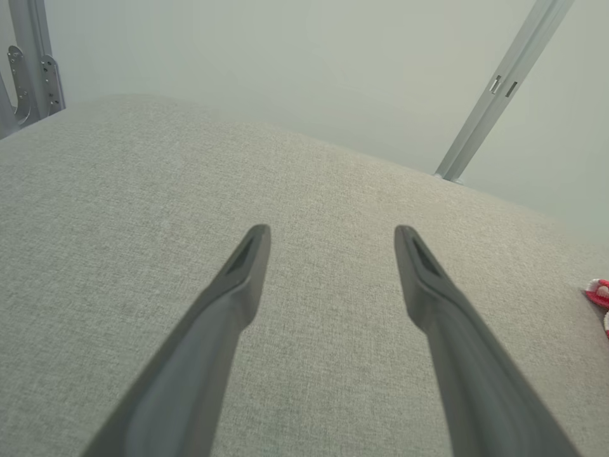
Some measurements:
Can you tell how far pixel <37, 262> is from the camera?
20.2 cm

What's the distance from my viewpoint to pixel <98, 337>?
17.9 cm

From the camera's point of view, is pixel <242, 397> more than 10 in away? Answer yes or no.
no

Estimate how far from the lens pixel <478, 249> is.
32.1 cm

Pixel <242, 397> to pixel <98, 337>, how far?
8.8 cm

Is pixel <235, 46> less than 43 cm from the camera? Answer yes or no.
no

